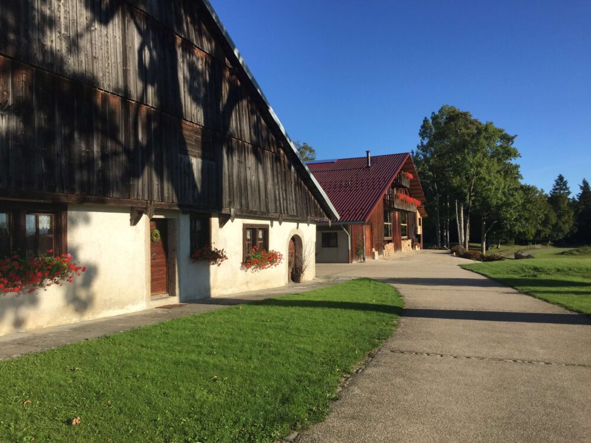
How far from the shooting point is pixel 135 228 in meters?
10.6

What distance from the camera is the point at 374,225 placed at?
34.7 metres

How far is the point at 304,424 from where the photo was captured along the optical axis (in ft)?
13.6

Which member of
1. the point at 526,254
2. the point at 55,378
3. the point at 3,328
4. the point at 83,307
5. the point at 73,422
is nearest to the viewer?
the point at 73,422

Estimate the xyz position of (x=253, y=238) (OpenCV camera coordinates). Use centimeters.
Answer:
(-141, 57, 1583)

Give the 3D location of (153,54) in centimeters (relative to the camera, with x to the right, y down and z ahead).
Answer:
(-339, -398, 1113)

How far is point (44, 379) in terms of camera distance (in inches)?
196

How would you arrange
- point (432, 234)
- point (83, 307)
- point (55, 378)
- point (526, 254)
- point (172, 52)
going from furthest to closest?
point (432, 234), point (526, 254), point (172, 52), point (83, 307), point (55, 378)

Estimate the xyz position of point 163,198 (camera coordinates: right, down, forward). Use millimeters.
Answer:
(-3139, -541, 11086)

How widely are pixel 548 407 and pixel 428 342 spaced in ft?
10.0

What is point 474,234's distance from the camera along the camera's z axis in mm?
74812

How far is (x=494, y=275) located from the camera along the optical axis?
71.4 ft

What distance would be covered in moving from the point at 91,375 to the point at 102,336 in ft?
7.79

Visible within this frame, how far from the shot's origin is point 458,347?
7.32m

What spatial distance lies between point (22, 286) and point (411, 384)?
655cm

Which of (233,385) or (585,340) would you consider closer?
(233,385)

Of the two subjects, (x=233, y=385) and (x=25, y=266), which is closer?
(x=233, y=385)

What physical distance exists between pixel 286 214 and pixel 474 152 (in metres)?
38.7

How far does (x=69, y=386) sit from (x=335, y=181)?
108ft

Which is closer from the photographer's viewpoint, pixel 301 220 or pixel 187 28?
pixel 187 28

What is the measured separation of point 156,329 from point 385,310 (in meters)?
5.32

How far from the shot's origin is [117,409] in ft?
13.9

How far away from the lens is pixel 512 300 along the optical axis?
43.1 ft
